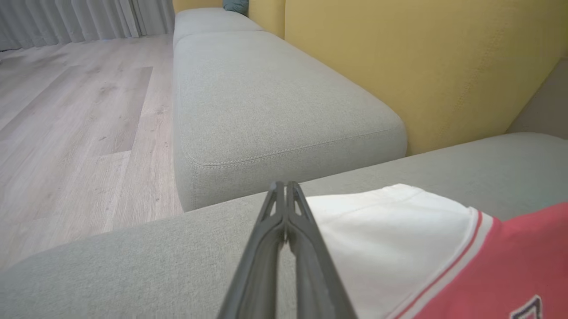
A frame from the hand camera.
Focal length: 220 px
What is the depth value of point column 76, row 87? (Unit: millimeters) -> It's roughly 1445 millimeters from the lens.
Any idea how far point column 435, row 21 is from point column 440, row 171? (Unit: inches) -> approx 14.4 inches
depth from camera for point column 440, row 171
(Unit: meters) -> 0.343 meters, roughly.
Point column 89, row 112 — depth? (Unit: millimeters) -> About 1189 millimeters.
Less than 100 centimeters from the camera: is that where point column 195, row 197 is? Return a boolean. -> True
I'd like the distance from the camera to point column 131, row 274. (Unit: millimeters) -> Close to 218 millimeters.
